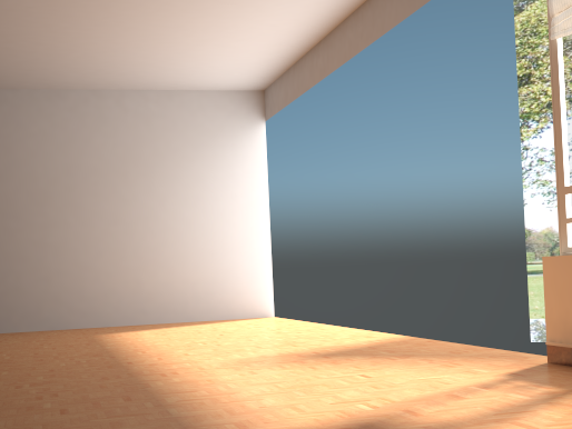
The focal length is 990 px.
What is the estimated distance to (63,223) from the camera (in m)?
16.6

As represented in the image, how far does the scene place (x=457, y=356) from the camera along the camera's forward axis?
8.21m

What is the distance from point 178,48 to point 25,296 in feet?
16.9

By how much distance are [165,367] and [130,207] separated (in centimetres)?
855

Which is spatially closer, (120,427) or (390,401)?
(120,427)

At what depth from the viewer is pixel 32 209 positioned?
1647 cm

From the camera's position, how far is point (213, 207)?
56.3 ft

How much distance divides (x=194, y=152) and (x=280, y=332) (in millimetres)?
5415

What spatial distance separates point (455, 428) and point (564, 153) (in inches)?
132

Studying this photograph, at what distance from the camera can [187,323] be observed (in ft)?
53.5

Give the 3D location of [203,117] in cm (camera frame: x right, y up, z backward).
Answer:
(-143, 168, -1725)

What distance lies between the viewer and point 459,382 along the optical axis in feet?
20.8

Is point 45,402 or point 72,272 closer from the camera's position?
point 45,402

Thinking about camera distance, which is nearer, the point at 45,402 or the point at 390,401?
the point at 390,401

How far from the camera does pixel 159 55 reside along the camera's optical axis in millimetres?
14440

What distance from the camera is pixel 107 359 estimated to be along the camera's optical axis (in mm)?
9748

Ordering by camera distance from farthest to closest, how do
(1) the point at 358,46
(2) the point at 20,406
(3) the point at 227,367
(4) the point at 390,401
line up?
1. (1) the point at 358,46
2. (3) the point at 227,367
3. (2) the point at 20,406
4. (4) the point at 390,401

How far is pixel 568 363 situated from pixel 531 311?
21.5ft

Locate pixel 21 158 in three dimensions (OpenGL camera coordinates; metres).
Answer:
(-4.34, 0.92, -16.49)

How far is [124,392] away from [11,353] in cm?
489

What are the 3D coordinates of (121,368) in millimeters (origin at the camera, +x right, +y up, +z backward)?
(-1438, -1354, -8676)

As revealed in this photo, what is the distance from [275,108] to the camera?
16.7m

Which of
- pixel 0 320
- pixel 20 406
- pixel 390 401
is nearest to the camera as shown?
pixel 390 401
